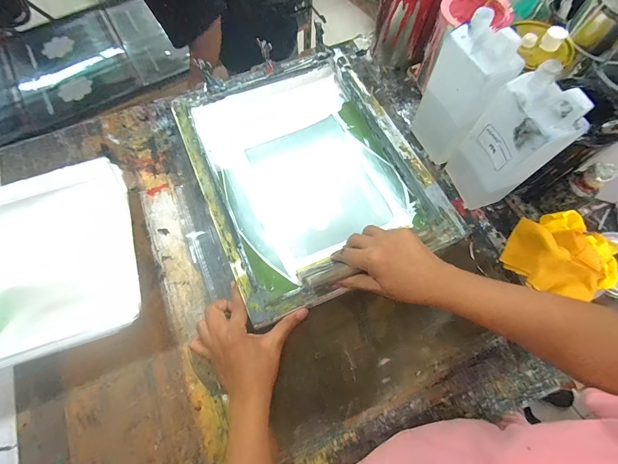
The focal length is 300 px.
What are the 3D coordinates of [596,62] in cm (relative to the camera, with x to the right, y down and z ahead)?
(41.0, -24.2, 43.1)

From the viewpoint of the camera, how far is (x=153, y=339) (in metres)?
0.450

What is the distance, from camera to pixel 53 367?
0.431 meters

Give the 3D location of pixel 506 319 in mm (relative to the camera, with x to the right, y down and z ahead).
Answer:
(220, 98, 337)

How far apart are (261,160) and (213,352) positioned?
339 millimetres

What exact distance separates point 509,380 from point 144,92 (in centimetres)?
130.8

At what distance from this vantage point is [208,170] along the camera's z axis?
20.03 inches

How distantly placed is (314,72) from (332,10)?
183.7 cm

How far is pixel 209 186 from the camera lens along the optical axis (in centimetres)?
49.8

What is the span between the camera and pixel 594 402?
274 mm

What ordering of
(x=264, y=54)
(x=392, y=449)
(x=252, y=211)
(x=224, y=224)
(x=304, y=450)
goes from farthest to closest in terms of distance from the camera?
(x=264, y=54), (x=252, y=211), (x=224, y=224), (x=304, y=450), (x=392, y=449)

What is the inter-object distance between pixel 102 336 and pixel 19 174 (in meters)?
0.367

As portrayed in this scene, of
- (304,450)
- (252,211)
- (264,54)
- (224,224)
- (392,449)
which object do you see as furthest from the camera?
(264,54)

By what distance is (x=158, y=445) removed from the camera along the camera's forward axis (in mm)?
396

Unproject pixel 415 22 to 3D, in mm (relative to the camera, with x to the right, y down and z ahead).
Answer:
(197, -386, 556)

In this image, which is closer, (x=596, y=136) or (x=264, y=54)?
(x=596, y=136)

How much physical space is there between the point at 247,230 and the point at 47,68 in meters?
1.265

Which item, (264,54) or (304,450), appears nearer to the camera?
(304,450)

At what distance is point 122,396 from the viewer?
0.422 metres

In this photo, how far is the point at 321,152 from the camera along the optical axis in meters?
0.572

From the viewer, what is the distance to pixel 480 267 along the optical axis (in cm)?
48.5

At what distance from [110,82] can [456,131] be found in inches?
47.53

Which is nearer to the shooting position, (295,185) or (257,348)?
(257,348)
